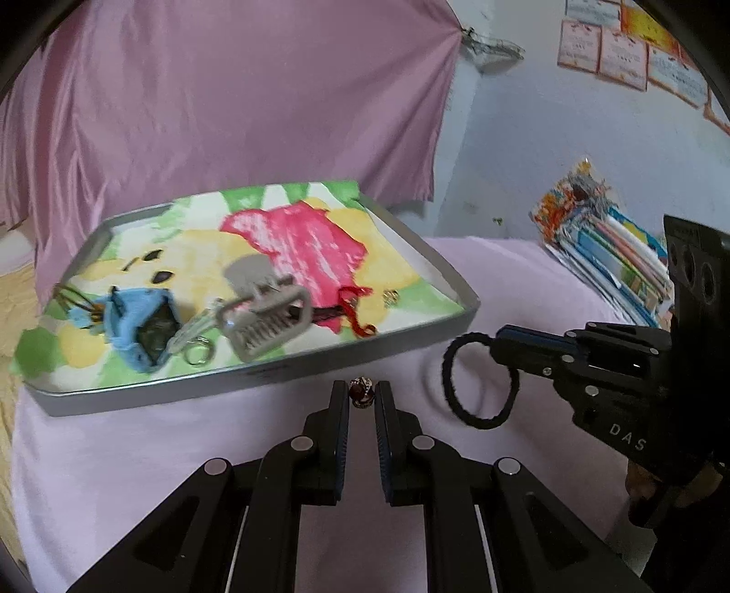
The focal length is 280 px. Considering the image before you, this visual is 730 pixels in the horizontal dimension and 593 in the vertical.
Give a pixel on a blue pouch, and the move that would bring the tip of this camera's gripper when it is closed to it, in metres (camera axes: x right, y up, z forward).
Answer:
(137, 329), offset (-0.129, 0.028, -0.005)

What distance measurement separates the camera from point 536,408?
7.20 inches

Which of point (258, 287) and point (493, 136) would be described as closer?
point (258, 287)

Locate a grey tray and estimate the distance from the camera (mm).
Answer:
(365, 356), 181 mm

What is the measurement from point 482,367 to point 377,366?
3.42 inches

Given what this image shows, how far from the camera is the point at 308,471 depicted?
6.8cm

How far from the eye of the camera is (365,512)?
0.389 ft

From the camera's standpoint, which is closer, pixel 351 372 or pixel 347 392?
pixel 347 392

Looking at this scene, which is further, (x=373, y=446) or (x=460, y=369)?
(x=460, y=369)

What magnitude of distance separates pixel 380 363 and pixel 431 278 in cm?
11.1

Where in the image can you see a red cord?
[353, 310]

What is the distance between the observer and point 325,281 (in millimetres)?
243

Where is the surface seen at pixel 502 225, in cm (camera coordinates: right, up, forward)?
(64.1, 42.1, 110.4)

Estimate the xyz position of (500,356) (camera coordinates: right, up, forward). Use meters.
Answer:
(0.081, -0.022, 0.148)

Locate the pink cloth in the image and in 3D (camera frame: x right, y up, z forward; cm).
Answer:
(137, 456), at (-12.6, -7.8, 10.6)

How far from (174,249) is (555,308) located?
0.46m

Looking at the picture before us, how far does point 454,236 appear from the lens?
1.39 metres

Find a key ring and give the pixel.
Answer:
[199,354]

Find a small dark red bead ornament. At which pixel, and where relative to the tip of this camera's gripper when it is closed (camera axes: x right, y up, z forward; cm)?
(362,392), offset (0.1, 0.2, -0.9)

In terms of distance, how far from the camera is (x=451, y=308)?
22.8cm

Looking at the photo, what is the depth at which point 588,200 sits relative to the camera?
0.69 meters

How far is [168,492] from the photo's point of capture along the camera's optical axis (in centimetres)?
9.9

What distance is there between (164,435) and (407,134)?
3.906ft
